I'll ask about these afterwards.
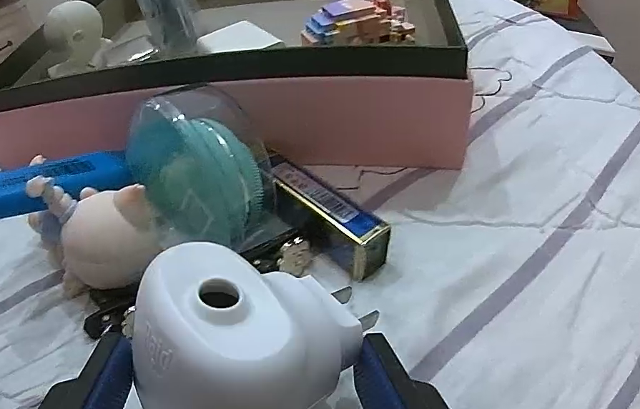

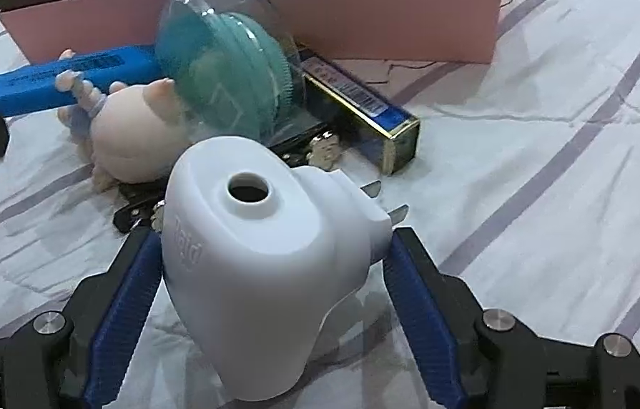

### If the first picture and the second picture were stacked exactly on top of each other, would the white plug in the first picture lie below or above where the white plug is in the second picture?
below

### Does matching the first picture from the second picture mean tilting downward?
no

